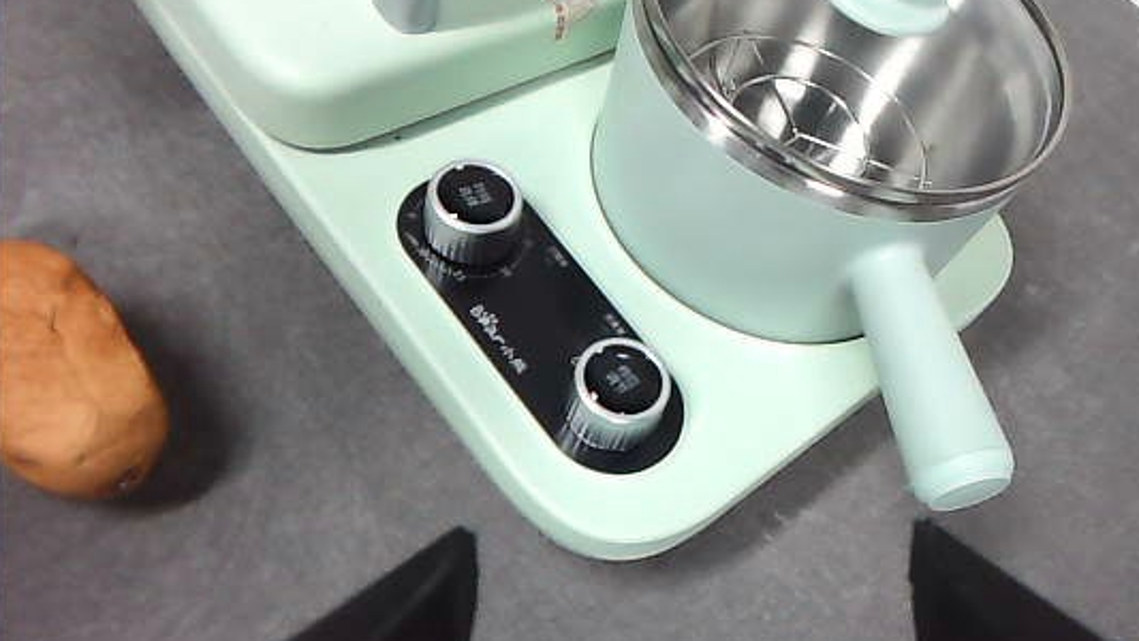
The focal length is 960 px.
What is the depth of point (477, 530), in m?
0.354
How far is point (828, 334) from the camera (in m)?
0.364
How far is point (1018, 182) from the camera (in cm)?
31.6
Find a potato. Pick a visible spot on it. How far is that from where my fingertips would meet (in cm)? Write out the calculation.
Where the fingertips would meet: pixel (700, 557), depth ≈ 12.3 cm
Potato: pixel (80, 402), depth ≈ 29.3 cm
Forward = object depth − fingertip depth = 29.3 − 12.3 = 17.0 cm
Right of the fingertips ≈ -18.6 cm
Down from the fingertips ≈ -0.6 cm
Straight-line distance = √(forward² + right² + down²) = √(17.0² + (-18.6)² + (-0.6)²) = 25.2 cm
